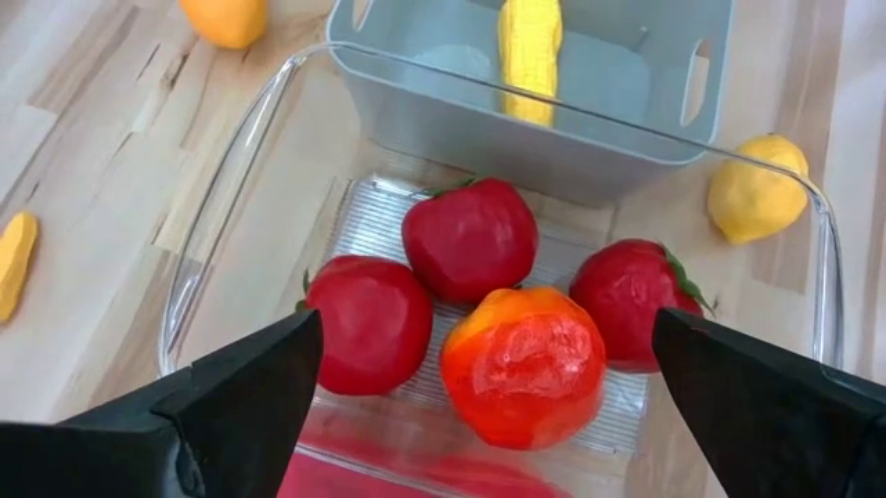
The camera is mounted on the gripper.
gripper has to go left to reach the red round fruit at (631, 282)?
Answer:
no
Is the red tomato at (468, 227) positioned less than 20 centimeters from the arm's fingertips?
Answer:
yes
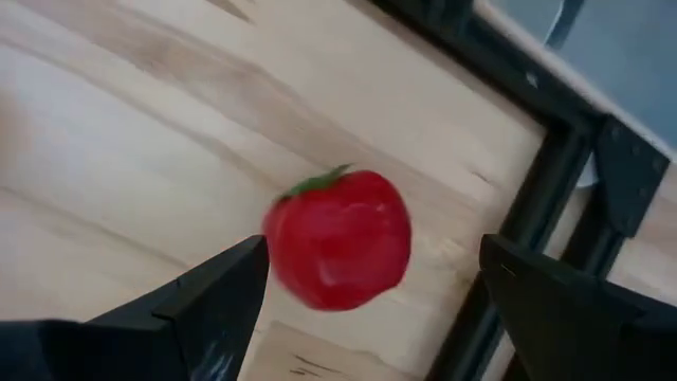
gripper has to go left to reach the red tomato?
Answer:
yes
